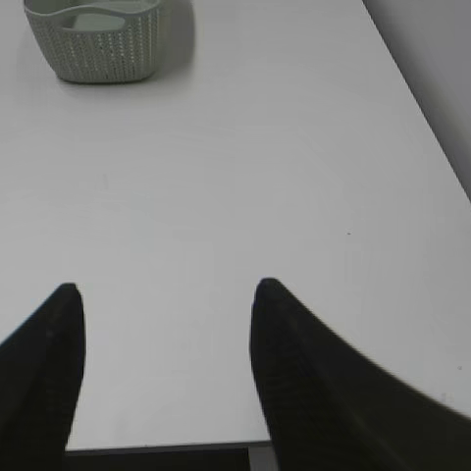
[request] Q: in the end effector's frame, how should the end effector translate to align with the basket @ x=109, y=41? Reply in plain English.
[reply] Just 0.051 m to the left and 0.034 m up.
[request] How far does the hand need to go straight ahead to be even with the basket @ x=109, y=41? Reply in plain English.
[reply] About 0.408 m along the axis.
